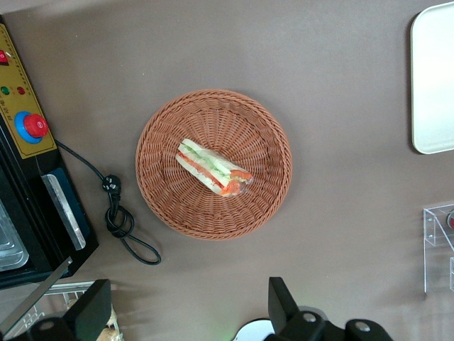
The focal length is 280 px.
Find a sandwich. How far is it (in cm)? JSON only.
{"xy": [212, 168], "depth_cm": 46.6}
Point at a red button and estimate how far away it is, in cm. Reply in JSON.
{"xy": [33, 126], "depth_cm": 48.9}
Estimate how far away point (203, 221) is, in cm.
57.6
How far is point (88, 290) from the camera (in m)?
0.125
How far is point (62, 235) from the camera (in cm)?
50.4
